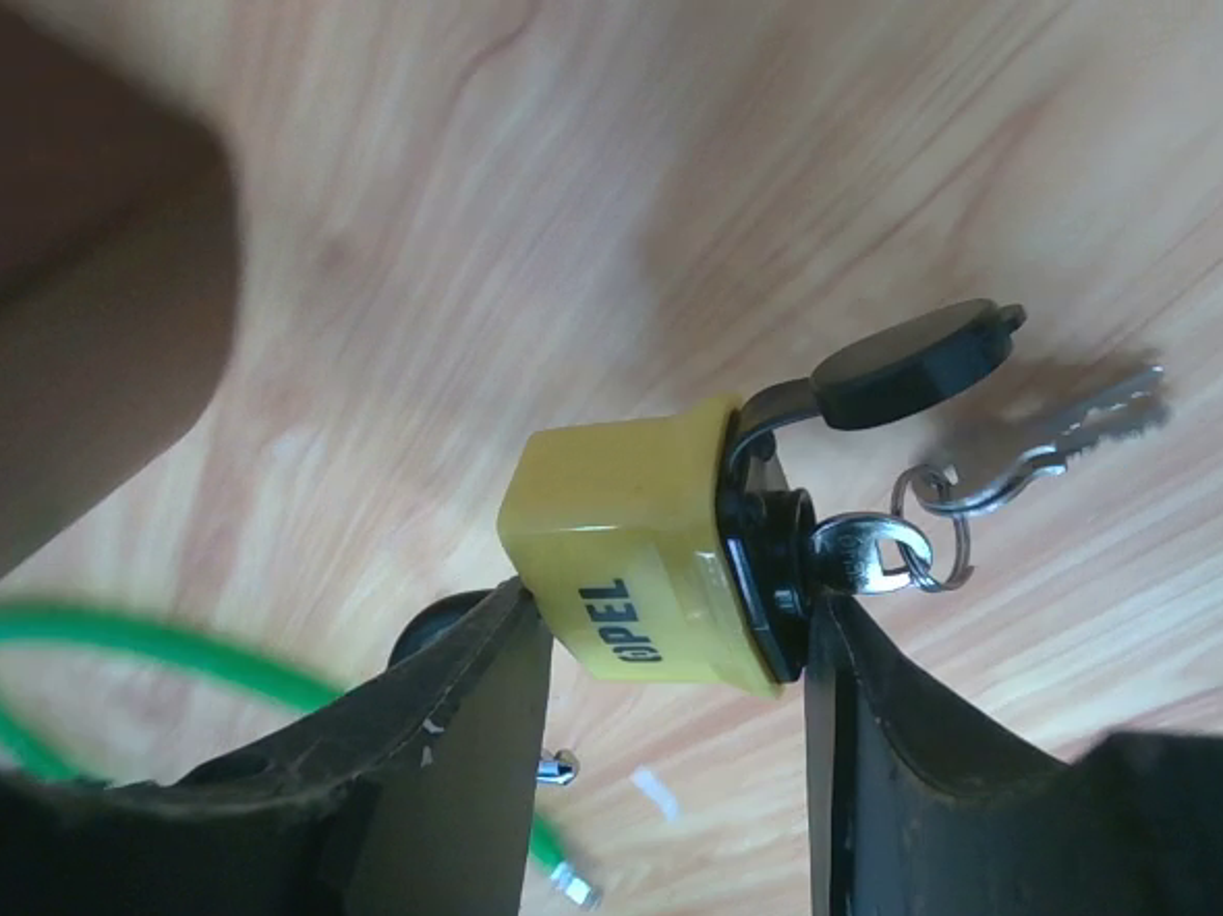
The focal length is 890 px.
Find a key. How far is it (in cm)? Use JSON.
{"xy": [1016, 454], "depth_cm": 15.3}
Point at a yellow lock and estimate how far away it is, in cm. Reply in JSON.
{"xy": [608, 529], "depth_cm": 12.0}
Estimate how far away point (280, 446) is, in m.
0.20
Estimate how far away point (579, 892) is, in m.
0.35
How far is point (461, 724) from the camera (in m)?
0.10
